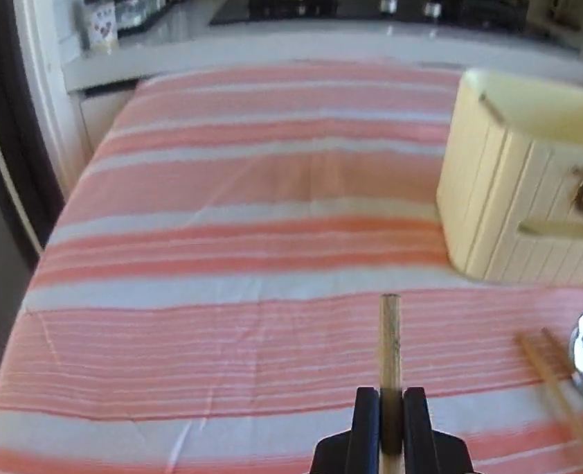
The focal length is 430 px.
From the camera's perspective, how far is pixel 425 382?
23.5 cm

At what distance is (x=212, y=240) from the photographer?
33.7 cm

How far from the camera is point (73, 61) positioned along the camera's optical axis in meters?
0.64

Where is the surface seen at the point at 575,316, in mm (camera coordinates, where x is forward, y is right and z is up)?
(263, 209, -56)

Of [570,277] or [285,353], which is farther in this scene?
[570,277]

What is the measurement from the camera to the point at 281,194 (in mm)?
380

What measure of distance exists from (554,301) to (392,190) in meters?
0.17

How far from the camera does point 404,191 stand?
1.243 feet

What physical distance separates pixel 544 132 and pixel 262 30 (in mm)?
496

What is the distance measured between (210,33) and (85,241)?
18.03 inches

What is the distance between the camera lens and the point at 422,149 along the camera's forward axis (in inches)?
17.36

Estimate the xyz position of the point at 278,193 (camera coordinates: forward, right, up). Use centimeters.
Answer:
(38.0, -1.2, 3.8)

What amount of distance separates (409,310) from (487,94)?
0.19 meters

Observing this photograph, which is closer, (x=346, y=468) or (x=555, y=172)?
(x=346, y=468)

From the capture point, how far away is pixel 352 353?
0.836ft

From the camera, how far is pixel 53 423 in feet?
0.74

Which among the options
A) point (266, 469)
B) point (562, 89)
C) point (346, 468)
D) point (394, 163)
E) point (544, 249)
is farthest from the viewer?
point (394, 163)

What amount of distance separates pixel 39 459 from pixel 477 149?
0.34m

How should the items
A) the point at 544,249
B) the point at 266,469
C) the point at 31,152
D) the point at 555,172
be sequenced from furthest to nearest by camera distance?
the point at 31,152 > the point at 544,249 > the point at 555,172 > the point at 266,469

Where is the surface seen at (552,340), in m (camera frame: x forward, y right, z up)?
(0.247, 0.177, -0.069)

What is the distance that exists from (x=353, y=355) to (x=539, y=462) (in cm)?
13.1

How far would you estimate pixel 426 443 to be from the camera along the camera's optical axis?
3.04 inches
